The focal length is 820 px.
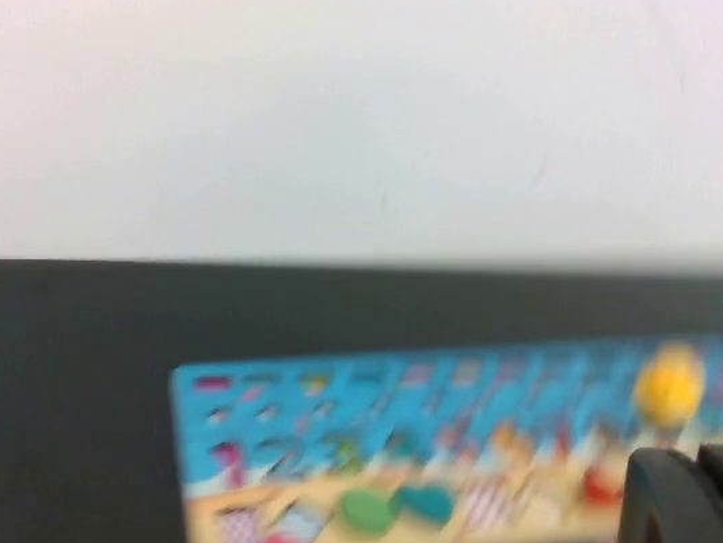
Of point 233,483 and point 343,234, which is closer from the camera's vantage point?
point 233,483

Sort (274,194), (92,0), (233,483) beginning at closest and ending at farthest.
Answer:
(233,483) → (92,0) → (274,194)

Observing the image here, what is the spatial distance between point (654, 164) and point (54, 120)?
494mm

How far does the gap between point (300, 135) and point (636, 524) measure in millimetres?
568

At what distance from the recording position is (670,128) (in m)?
0.711

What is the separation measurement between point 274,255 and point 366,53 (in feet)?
0.614

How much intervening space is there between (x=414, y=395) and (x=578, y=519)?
0.136 meters

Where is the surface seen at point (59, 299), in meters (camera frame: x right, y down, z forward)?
(-0.225, 0.021, 0.623)

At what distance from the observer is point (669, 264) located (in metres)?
0.775

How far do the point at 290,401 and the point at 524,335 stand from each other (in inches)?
7.88

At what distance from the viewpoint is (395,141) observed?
0.669 m

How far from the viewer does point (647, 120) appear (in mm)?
702

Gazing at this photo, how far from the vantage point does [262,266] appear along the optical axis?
2.261 feet

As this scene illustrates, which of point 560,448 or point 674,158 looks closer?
point 560,448

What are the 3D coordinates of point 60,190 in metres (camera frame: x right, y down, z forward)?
(-0.231, -0.062, 0.643)

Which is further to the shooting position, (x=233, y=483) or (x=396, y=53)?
(x=396, y=53)

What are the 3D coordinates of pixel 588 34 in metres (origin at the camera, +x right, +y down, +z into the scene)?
(0.177, -0.185, 0.651)

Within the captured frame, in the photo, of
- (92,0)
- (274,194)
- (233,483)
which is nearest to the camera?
(233,483)

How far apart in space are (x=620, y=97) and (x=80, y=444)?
492 mm

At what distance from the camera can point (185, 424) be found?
1.672ft

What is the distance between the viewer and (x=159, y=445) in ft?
1.643

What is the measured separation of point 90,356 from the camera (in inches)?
22.33

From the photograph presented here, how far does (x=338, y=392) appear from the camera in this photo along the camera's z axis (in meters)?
0.551
